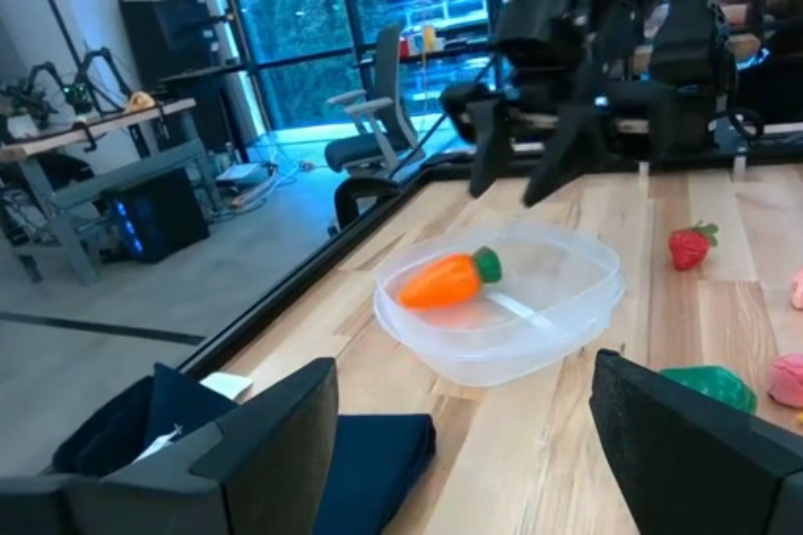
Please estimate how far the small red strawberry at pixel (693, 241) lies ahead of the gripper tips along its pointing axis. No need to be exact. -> about 32 centimetres
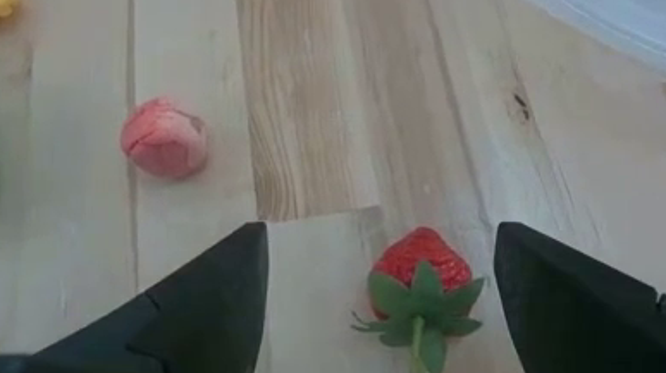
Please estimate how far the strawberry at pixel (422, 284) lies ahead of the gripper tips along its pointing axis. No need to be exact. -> about 4 centimetres
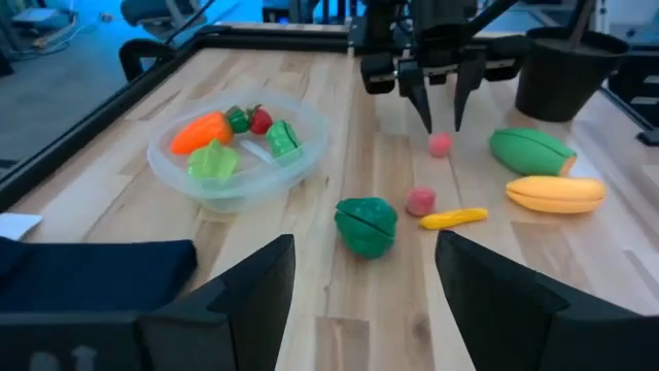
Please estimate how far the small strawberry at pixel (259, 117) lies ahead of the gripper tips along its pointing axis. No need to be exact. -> about 31 centimetres
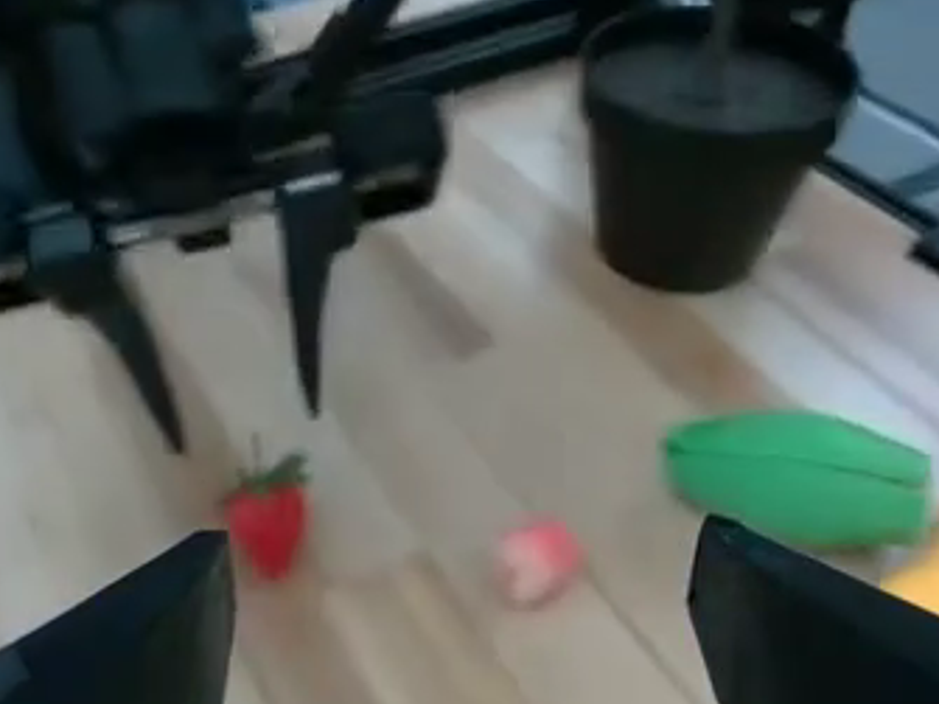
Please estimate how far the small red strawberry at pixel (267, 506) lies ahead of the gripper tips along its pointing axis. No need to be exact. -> about 20 centimetres
